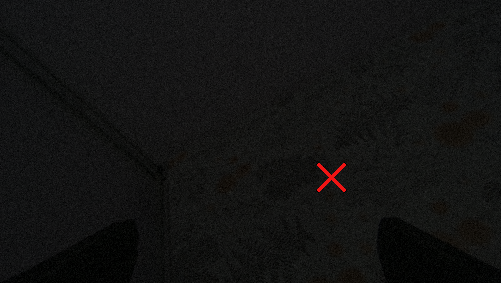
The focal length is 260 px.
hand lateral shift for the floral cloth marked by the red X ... 4.7 inches to the right.
